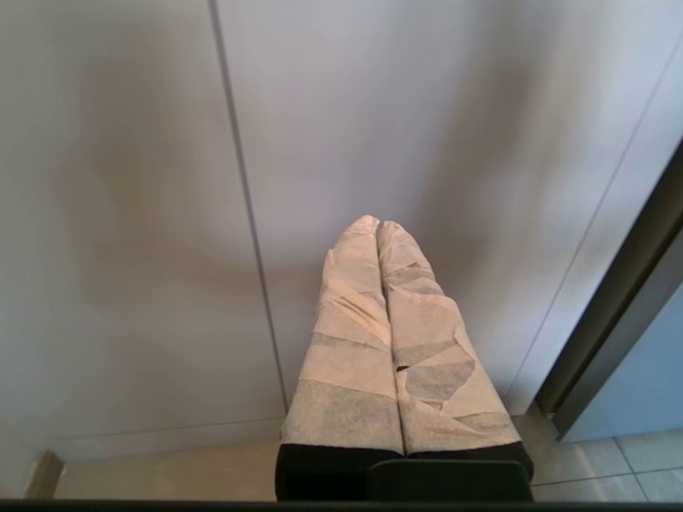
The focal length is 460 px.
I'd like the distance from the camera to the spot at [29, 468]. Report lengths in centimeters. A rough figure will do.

82 centimeters

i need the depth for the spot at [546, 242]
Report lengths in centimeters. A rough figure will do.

66 centimeters

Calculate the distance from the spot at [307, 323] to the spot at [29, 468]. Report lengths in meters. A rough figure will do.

0.60 meters

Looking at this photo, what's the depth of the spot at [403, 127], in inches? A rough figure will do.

19 inches

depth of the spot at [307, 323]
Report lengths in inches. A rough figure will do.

28 inches

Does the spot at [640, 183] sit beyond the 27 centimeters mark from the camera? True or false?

True

